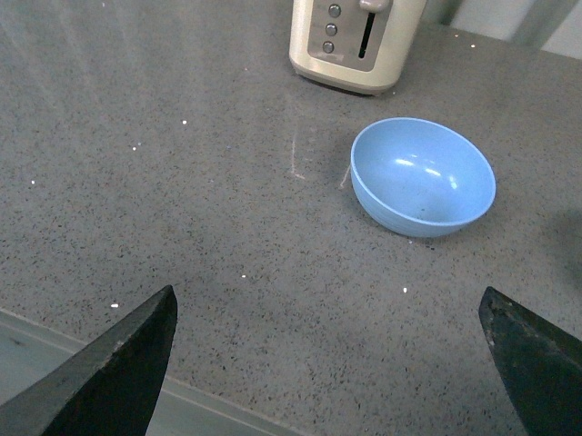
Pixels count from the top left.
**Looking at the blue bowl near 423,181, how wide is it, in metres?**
0.128 m

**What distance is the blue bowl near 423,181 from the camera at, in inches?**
14.9 in

